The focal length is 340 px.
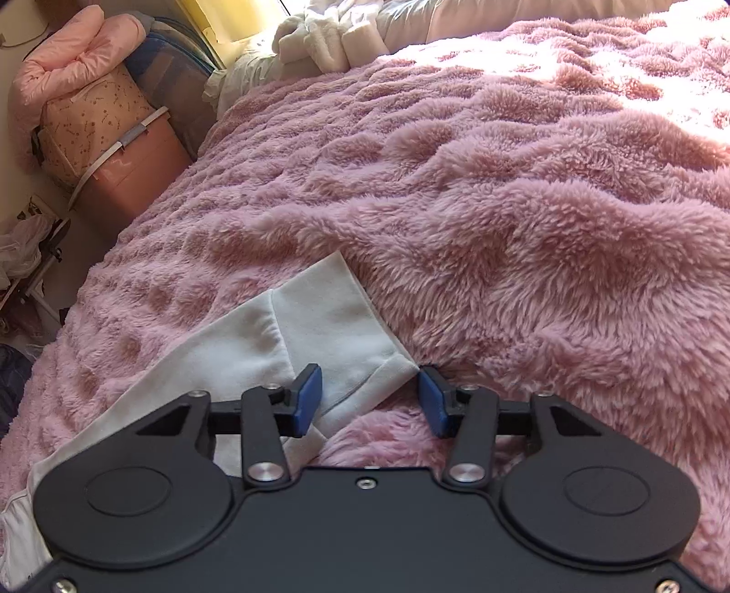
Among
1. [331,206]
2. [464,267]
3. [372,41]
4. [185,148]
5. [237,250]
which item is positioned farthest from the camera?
[185,148]

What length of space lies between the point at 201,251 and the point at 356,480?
33.1cm

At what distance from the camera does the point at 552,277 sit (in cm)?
12.7

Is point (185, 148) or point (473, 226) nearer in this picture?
point (473, 226)

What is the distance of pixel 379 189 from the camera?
24.6 cm

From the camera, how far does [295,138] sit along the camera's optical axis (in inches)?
18.11

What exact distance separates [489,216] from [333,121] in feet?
1.211

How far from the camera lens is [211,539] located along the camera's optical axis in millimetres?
38

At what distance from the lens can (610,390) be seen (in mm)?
89

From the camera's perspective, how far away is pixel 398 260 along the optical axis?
0.183m

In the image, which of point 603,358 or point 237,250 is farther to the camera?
point 237,250

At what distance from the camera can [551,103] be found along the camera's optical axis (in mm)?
230

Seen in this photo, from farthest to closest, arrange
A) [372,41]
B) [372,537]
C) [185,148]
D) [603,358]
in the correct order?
[185,148]
[372,41]
[603,358]
[372,537]

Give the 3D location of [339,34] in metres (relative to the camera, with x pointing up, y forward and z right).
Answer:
(0.657, 0.678, -0.070)

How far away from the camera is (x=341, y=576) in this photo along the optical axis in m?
0.034

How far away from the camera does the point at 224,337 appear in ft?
0.652

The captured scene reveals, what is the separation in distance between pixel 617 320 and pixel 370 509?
110mm

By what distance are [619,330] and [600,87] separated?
11.14 inches

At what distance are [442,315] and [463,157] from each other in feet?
0.394

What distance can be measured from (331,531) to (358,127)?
40.4cm

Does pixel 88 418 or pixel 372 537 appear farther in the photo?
pixel 88 418

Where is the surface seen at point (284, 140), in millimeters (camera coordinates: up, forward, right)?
(239, 482, -129)

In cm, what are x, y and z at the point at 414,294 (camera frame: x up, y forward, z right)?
(-0.1, 16.6, 2.4)
